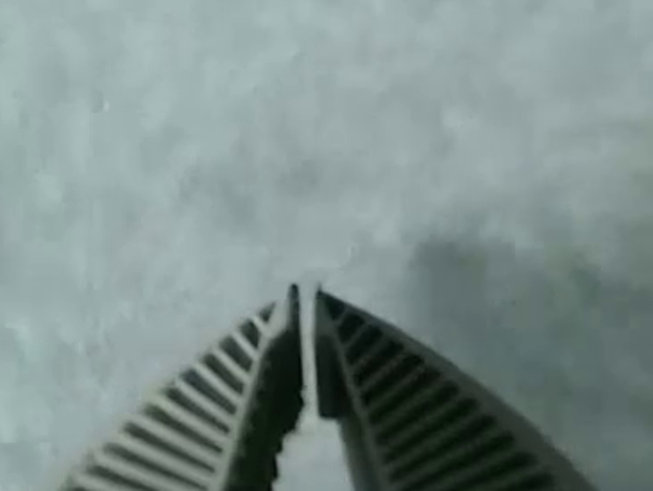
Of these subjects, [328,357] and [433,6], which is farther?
[433,6]

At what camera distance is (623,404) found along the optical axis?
0.431ft

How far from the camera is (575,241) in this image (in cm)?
14.3

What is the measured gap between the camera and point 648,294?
13.5 centimetres

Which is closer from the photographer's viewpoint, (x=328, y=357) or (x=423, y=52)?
(x=328, y=357)

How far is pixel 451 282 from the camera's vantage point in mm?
152

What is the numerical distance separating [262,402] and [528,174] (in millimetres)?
71

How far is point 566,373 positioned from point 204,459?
6.9 cm

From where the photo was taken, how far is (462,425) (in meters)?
0.098

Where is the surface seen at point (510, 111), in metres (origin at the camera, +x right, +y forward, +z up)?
(0.035, 0.153, 0.025)

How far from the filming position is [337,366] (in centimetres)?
11.4

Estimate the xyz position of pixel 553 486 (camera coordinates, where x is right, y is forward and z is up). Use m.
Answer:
(0.024, 0.089, -0.026)

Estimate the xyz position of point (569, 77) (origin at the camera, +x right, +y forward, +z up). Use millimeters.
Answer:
(46, 149, 31)

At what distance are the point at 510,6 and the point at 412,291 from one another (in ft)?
0.196

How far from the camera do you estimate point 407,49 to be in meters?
0.168

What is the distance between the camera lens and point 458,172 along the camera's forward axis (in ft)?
0.514

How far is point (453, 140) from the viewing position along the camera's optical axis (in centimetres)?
15.9

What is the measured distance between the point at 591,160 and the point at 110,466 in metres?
0.096

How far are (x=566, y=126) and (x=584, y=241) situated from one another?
0.022m
